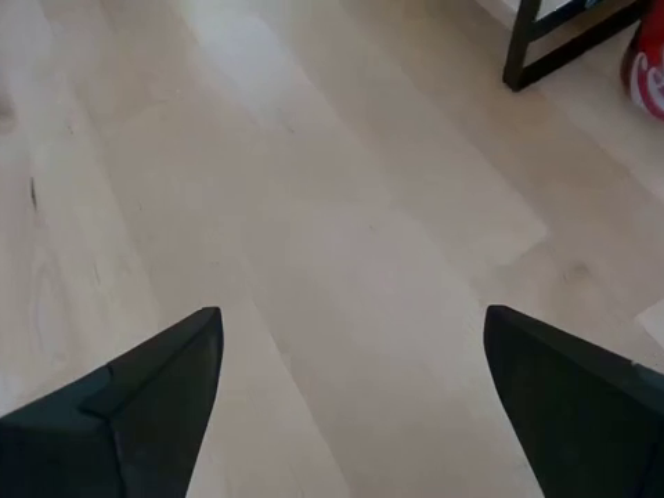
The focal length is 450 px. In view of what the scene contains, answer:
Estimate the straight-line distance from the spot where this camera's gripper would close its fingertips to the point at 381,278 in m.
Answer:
0.116

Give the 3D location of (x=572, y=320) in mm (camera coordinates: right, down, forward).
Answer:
(106, 31, 202)

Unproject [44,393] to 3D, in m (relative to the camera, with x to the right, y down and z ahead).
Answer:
(-0.153, 0.077, 0.230)

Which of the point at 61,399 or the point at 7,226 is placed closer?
the point at 61,399

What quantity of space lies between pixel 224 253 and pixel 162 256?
3.8cm

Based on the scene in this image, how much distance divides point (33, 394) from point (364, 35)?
0.940 feet

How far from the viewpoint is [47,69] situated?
333 millimetres

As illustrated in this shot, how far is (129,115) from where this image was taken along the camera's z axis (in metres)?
0.298

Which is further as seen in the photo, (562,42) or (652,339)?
(562,42)

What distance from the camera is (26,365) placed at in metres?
0.238

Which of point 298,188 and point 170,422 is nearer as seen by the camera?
point 170,422

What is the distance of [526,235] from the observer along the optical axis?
0.220m

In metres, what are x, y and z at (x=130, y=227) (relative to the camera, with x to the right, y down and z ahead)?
(-0.120, -0.013, 0.262)

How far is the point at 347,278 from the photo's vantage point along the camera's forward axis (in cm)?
22.7

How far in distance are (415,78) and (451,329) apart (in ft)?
0.496

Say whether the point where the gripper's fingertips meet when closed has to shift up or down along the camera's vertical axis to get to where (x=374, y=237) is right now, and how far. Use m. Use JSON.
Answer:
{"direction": "up", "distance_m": 0.024}

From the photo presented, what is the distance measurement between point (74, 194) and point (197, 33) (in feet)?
0.470

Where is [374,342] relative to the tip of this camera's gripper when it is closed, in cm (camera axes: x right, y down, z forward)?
(1.4, 2.6, 10.3)

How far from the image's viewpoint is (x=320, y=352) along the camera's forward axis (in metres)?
0.215

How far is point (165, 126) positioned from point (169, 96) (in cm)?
2.5

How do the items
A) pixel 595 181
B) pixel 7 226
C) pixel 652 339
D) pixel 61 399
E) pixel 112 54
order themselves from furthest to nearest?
pixel 112 54 > pixel 7 226 > pixel 595 181 > pixel 652 339 > pixel 61 399

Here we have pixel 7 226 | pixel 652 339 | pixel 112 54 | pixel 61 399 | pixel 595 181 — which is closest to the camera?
pixel 61 399

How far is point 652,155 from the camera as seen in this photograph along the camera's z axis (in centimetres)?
22.5

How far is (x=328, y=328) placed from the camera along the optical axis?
21.8 centimetres

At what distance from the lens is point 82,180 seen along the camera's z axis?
11.13 inches

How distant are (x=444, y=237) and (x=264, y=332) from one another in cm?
10.2

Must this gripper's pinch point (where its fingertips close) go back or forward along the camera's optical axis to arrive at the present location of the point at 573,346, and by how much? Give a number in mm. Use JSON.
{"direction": "back", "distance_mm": 27}
